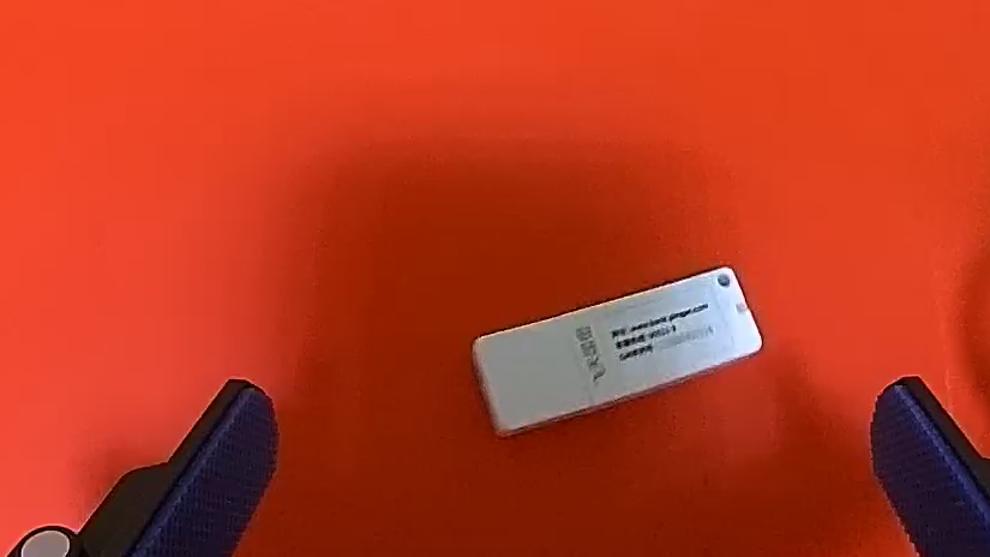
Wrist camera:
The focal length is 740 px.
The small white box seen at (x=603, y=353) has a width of 1.9 cm.
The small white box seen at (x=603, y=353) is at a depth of 14.2 cm.
